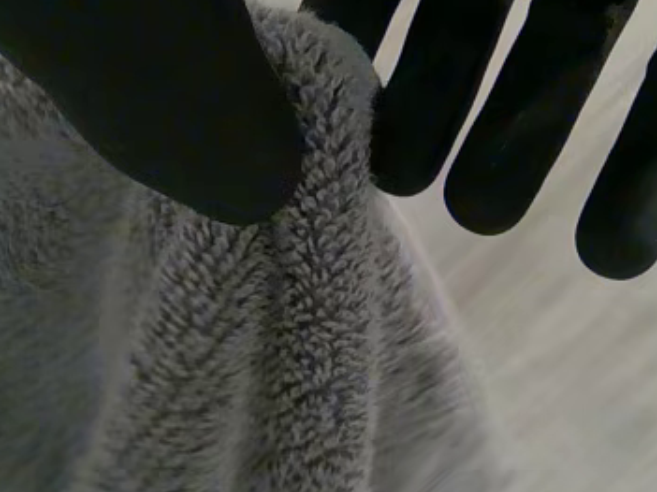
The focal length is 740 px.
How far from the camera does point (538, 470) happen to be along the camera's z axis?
58.3 centimetres

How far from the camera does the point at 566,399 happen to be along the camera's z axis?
59.2 cm

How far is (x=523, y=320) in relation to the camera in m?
0.622

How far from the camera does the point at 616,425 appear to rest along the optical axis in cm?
57.4

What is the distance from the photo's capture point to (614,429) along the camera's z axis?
1.883ft

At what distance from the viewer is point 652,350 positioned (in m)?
0.583

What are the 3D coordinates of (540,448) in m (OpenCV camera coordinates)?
(0.173, 0.165, 0.588)

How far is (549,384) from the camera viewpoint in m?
0.600

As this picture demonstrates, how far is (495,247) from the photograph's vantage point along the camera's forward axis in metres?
0.648

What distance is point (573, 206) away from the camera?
0.636 meters
